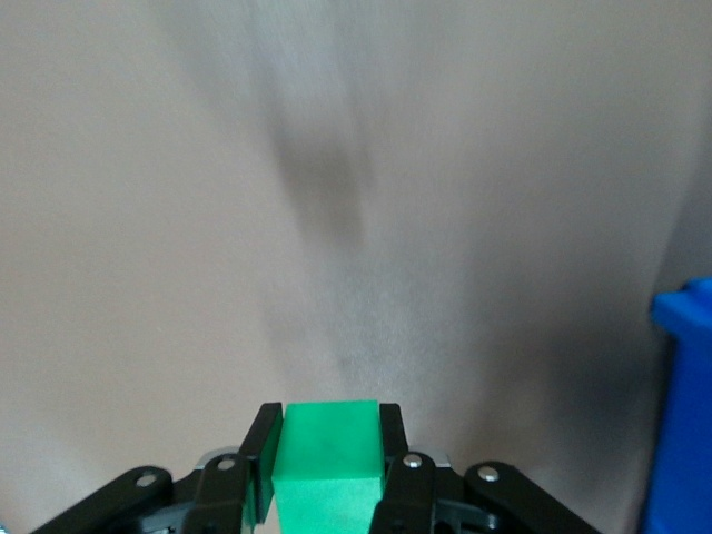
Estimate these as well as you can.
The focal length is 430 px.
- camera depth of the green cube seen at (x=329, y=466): 129mm
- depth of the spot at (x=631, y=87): 221mm
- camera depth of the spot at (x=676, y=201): 244mm
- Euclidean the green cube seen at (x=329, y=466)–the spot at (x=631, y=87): 234mm
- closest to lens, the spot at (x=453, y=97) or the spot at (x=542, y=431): The spot at (x=453, y=97)
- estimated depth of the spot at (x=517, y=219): 246mm
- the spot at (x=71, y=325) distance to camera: 265mm
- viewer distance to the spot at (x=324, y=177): 236mm
